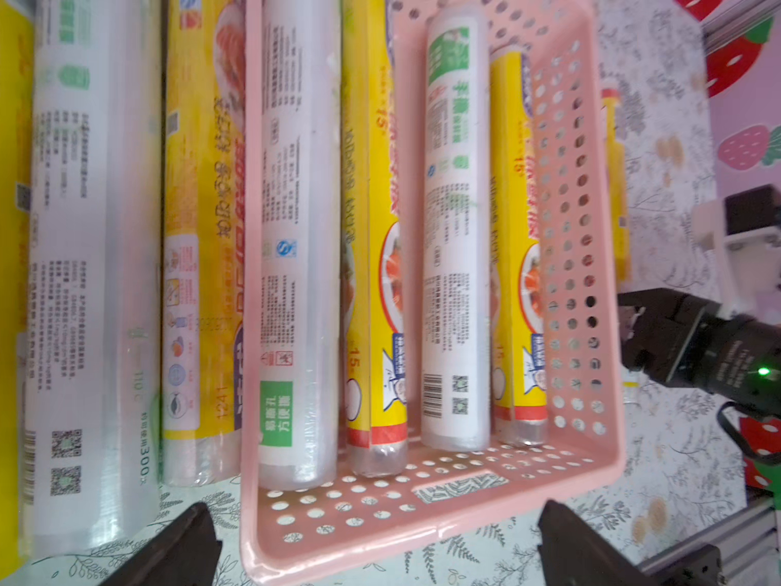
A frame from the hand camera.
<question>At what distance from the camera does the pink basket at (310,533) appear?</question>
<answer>156mm</answer>
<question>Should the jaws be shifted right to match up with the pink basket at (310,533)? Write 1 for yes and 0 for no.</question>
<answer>0</answer>
